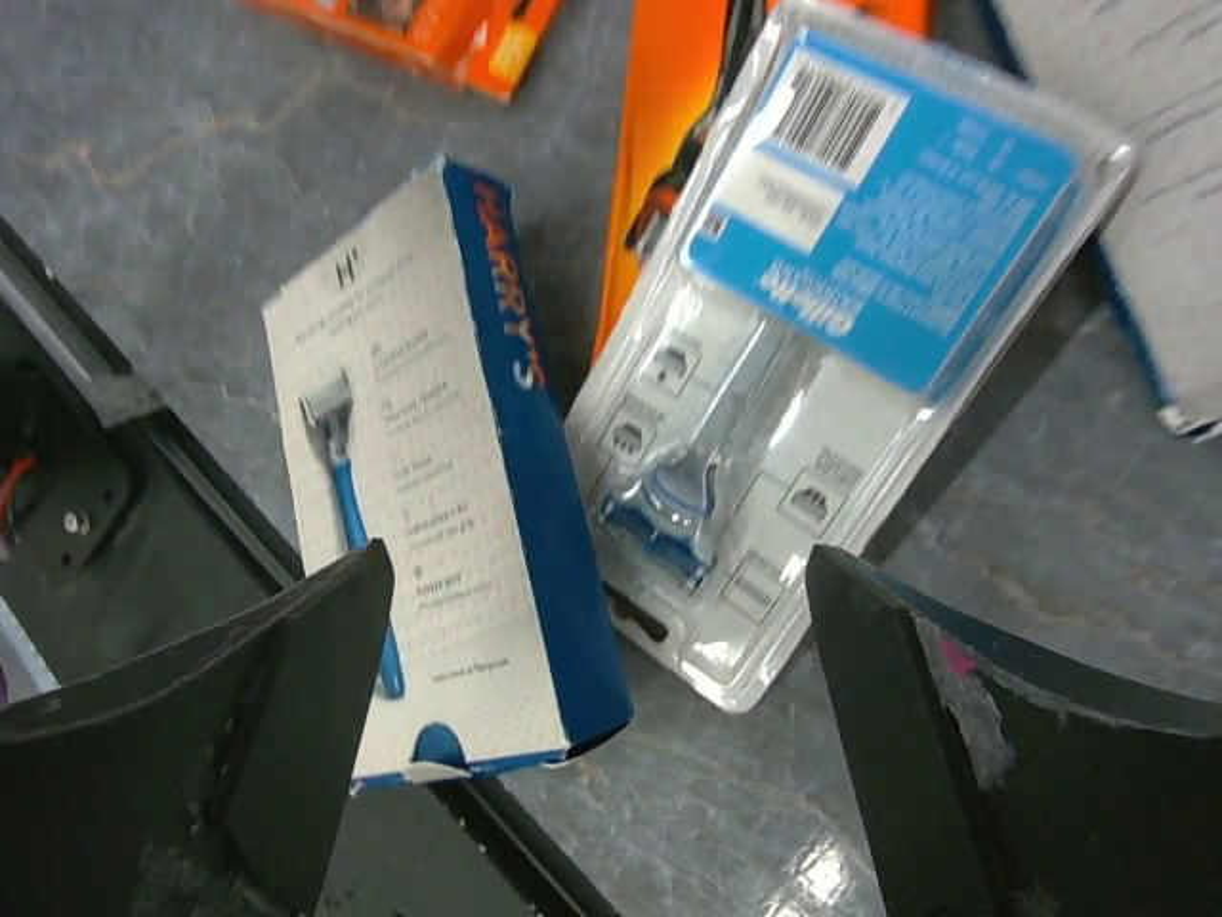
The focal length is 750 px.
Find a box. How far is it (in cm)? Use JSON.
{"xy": [409, 316], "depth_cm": 24.9}
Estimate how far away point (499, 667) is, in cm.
21.9
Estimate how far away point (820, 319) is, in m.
0.21
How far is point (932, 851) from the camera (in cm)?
9.4
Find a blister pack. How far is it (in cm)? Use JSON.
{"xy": [888, 199], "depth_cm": 20.2}
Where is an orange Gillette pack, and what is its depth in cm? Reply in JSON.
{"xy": [680, 75], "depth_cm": 25.9}
